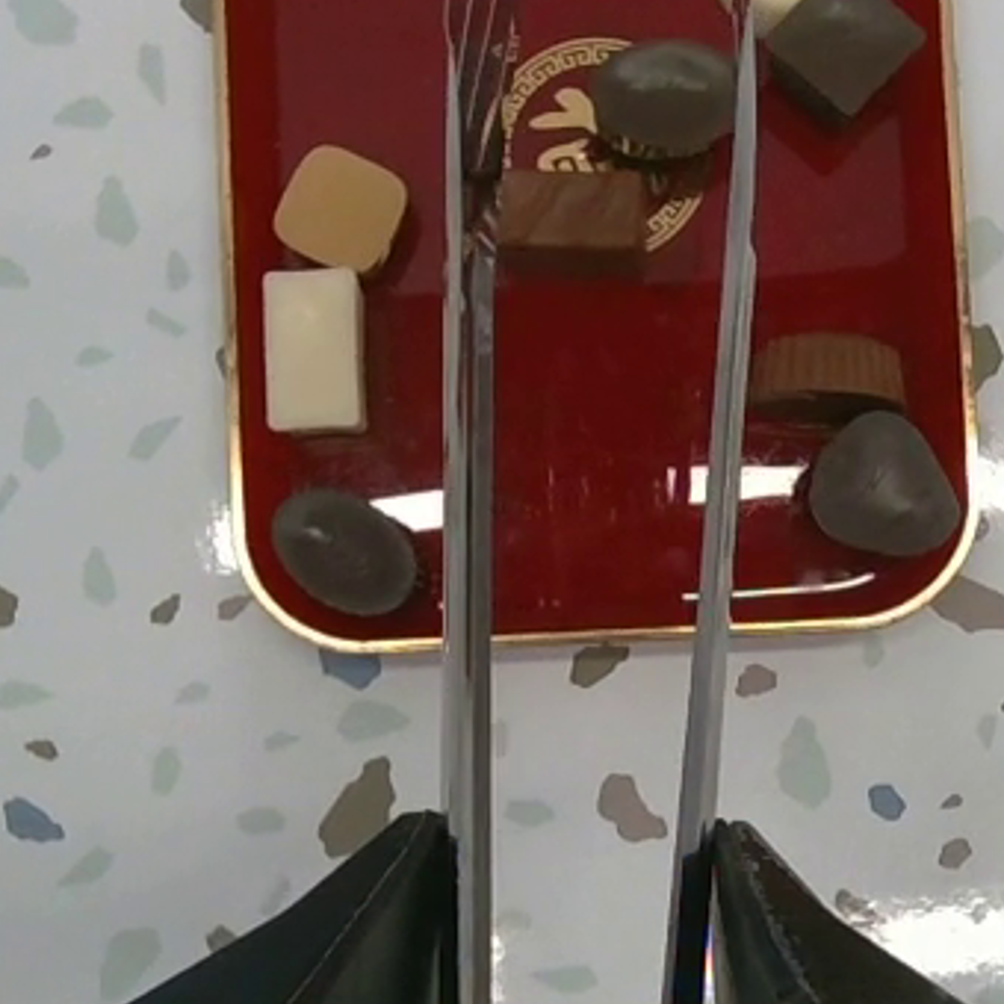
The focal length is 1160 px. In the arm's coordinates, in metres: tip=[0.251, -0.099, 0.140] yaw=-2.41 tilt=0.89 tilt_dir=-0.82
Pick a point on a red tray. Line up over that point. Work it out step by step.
Red tray: at (341, 51)
Where the gripper would land: (608, 777)
Offset right in the image: about -0.066 m
Offset up in the image: about 0.175 m
Image right, in the arm's axes = (cos(yaw), sin(yaw)) = (cos(-2.41), sin(-2.41)) = (-0.744, -0.668)
Image up, in the arm's axes = (-sin(yaw), cos(yaw)) = (0.668, -0.744)
Move = offset right * image right + offset up * image up = -0.066 * (-0.744, -0.668) + 0.175 * (0.668, -0.744) = (0.166, -0.086) m
New position = tip + move = (0.251, -0.099) + (0.166, -0.086) = (0.417, -0.185) m
Distance to move = sqrt(0.166^2 + (-0.086)^2) = 0.187 m
Lined up before the move (within 0.02 m)? 0.187 >= 0.02, so no
